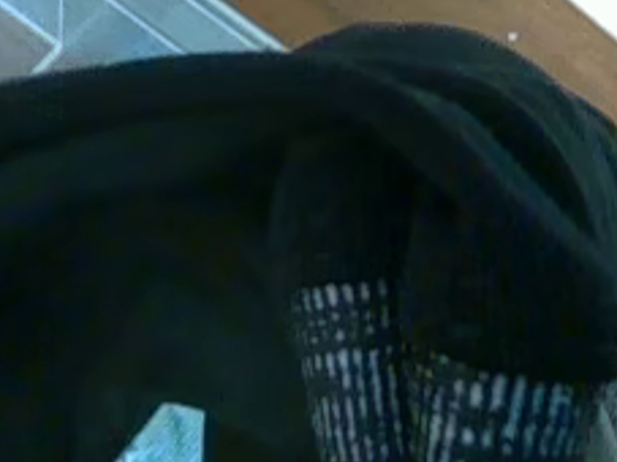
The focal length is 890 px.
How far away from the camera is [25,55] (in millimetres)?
456

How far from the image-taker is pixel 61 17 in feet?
1.500

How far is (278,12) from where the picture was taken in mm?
490

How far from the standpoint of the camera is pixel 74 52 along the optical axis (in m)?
0.456
